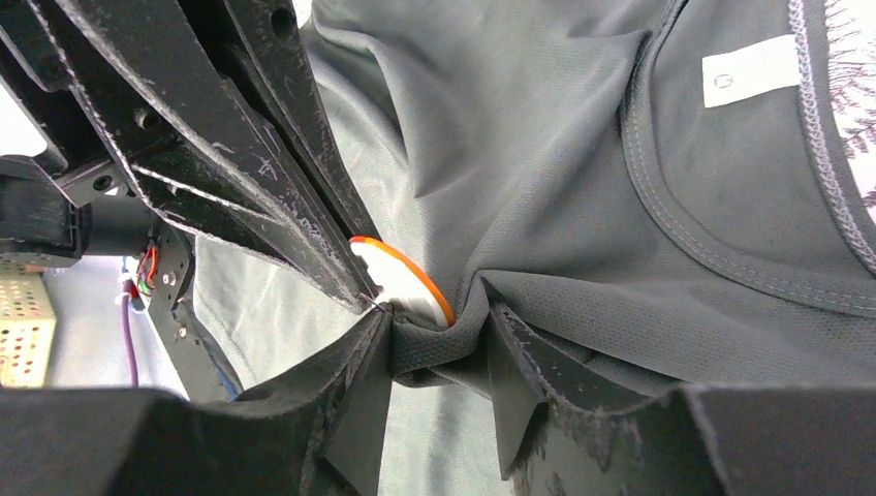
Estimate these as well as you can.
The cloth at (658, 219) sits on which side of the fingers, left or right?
Right.
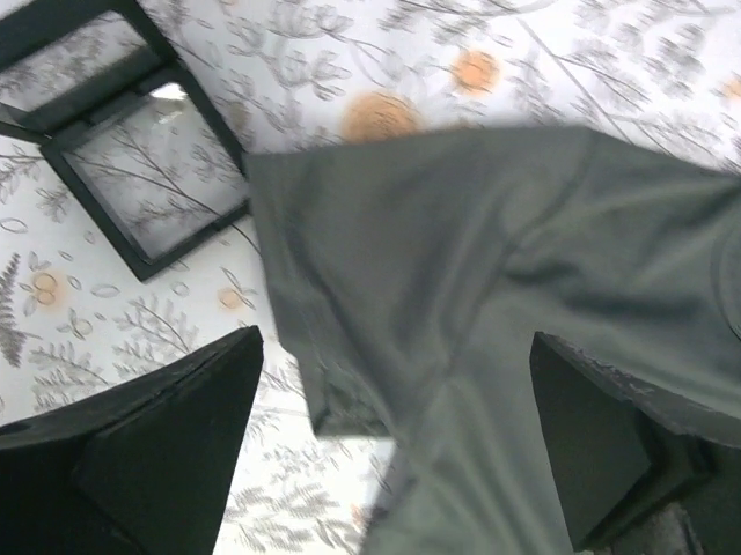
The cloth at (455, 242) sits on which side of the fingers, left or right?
Right.
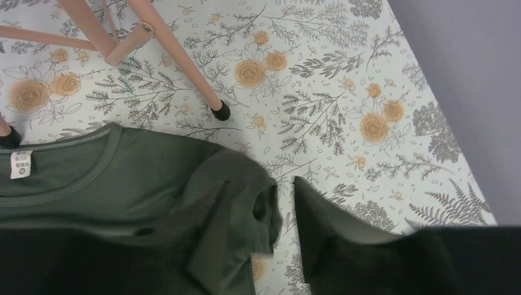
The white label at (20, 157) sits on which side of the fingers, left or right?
Left.
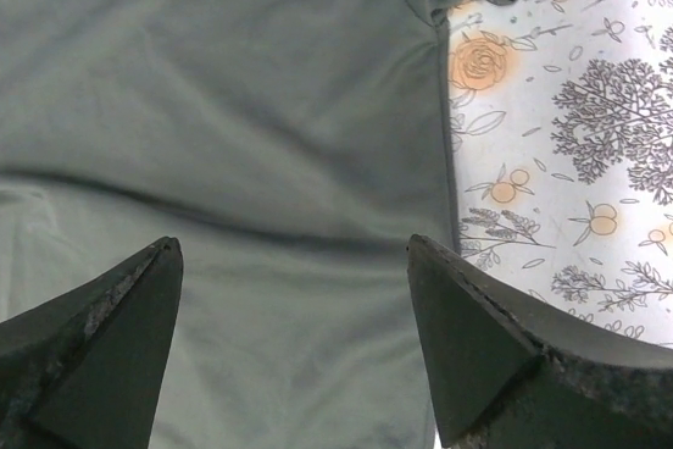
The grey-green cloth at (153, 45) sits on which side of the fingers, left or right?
Left.
